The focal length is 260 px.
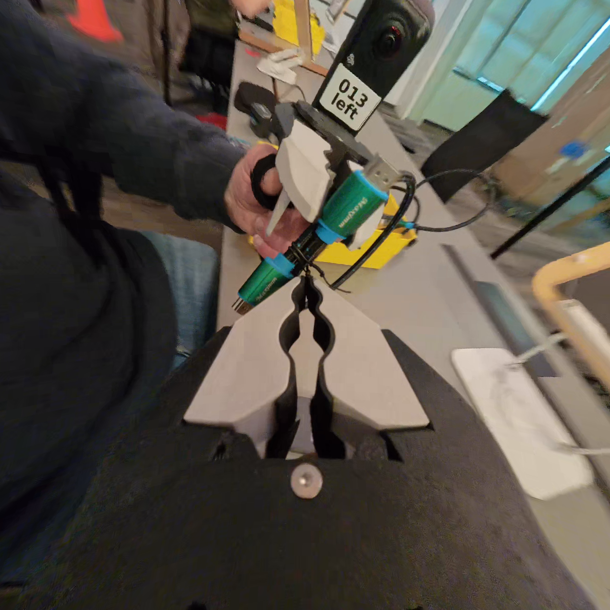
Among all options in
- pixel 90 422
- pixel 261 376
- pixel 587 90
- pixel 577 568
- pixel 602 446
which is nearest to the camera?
pixel 261 376

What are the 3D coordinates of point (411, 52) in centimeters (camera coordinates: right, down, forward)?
(7.0, -16.6, 16.9)

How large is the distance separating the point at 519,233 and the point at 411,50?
200.0 centimetres

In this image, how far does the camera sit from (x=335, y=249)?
0.469 meters

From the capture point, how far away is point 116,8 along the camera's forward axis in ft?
9.095

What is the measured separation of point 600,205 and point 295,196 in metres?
4.625

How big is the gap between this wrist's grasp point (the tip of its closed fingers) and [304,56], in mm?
1456

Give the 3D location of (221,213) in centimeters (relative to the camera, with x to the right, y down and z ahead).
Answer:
(-9.2, -10.1, 28.2)

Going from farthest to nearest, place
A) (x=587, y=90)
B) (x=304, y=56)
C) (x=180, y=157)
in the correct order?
(x=587, y=90), (x=304, y=56), (x=180, y=157)

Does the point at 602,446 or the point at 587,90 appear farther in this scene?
the point at 587,90

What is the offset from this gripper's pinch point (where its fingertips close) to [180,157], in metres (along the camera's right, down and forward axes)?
(-0.128, -0.136, 0.110)

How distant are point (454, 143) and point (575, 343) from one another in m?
1.322

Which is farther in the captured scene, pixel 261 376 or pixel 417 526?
pixel 261 376

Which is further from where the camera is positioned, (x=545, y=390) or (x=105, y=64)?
(x=545, y=390)

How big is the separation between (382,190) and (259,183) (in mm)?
94

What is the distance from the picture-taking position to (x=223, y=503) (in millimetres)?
46

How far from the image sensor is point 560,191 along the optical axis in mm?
3015

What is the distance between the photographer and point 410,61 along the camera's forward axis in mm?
173

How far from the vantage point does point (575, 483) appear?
15.17 inches

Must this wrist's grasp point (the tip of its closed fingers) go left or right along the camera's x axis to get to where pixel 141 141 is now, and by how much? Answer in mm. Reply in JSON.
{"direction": "left", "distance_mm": 172}

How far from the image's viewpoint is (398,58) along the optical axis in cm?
17.3

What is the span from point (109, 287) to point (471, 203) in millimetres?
3793

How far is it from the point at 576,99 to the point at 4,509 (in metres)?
4.528

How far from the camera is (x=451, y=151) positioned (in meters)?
1.252

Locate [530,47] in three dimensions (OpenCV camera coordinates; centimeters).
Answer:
(340.7, -388.2, 386.3)

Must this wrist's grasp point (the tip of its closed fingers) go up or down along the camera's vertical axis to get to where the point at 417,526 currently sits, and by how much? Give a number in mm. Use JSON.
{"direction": "down", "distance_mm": 53}

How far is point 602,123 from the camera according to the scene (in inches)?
96.95
